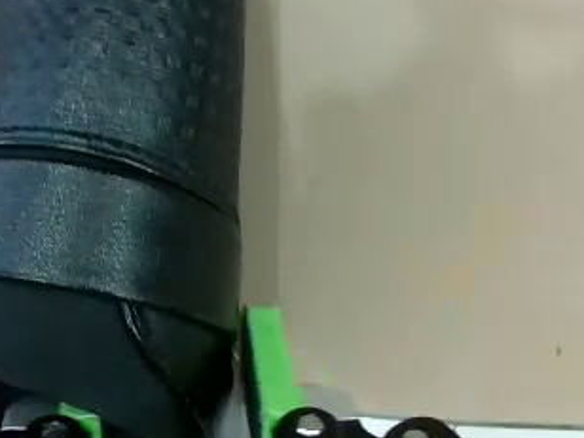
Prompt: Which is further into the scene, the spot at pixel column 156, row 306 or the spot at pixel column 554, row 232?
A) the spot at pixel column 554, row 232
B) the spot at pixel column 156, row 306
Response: A)

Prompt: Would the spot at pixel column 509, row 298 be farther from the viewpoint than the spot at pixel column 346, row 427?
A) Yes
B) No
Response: A)

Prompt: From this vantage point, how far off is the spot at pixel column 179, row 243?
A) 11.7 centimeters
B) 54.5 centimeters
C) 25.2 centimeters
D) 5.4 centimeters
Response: A)

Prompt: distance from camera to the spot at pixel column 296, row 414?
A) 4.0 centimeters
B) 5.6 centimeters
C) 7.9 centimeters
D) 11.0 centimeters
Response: D)

